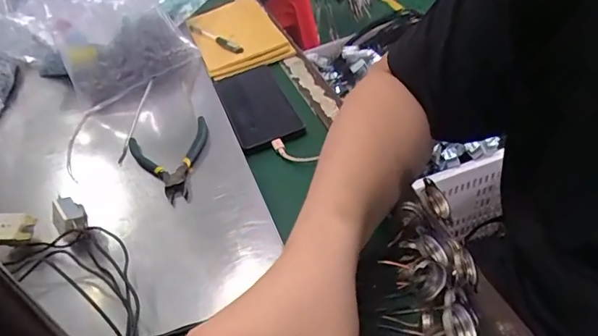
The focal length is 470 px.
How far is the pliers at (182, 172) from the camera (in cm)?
50.3
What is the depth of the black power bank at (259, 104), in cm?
59.6
